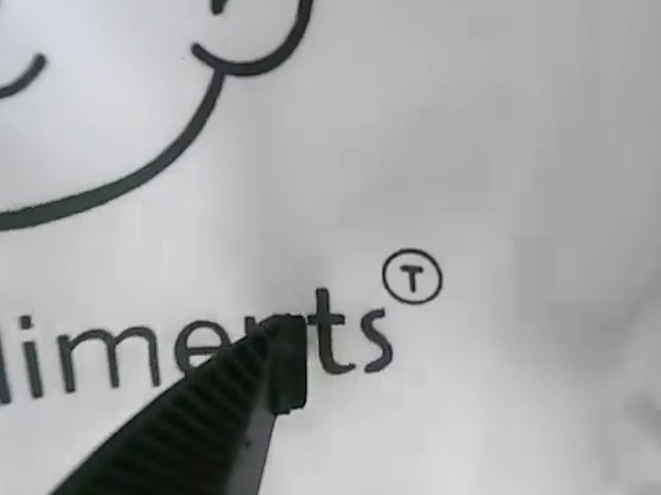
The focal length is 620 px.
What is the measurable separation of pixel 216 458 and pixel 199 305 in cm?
5.4

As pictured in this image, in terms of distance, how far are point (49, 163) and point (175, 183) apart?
0.027 meters

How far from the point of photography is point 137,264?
0.140 metres

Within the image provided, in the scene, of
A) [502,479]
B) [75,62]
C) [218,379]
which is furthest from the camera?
[502,479]

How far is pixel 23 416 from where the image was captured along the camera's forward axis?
6.02 inches

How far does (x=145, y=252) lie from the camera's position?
0.458 feet

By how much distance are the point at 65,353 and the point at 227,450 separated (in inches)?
2.76

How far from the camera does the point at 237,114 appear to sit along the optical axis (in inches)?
5.17

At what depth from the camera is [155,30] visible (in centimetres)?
12.8

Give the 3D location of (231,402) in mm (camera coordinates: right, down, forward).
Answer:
(-16, 26, 105)

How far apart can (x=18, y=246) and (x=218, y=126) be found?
53 millimetres

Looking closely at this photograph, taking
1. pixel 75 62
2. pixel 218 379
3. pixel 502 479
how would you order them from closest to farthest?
pixel 218 379, pixel 75 62, pixel 502 479

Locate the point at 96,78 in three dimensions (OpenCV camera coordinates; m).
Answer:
(-0.049, -0.035, 0.131)

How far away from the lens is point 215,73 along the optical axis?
0.427 feet

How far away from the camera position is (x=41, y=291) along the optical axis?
5.65 inches

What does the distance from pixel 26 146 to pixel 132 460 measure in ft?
0.255

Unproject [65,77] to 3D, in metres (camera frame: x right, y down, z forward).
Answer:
(-0.055, -0.036, 0.131)

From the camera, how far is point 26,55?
130mm

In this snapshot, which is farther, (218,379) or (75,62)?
(75,62)

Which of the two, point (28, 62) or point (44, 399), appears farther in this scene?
point (44, 399)

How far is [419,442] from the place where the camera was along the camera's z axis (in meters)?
0.149

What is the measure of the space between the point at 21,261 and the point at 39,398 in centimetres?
3.4

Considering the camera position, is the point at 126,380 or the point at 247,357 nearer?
the point at 247,357
